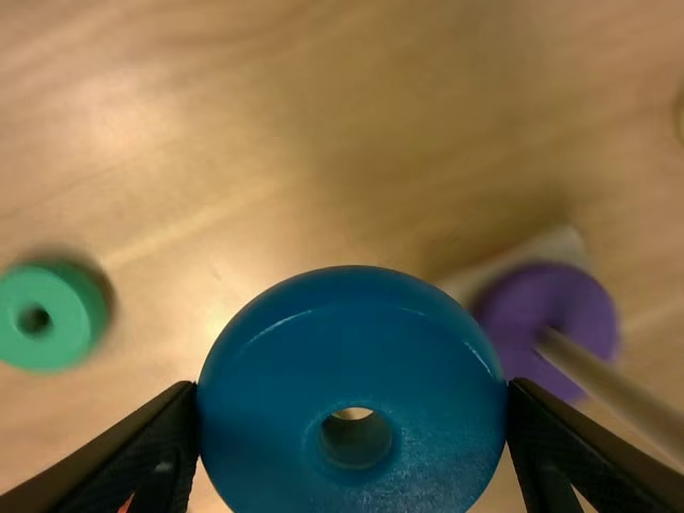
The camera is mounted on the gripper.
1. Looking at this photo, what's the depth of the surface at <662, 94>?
22.8 centimetres.
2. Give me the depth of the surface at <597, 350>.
20.9 centimetres.
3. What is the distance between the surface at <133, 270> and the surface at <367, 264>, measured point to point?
12.6 centimetres.
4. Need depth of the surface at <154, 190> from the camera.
21.6 centimetres.
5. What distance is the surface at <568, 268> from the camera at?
20.4 centimetres.
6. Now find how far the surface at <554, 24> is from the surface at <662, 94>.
7.4 centimetres.
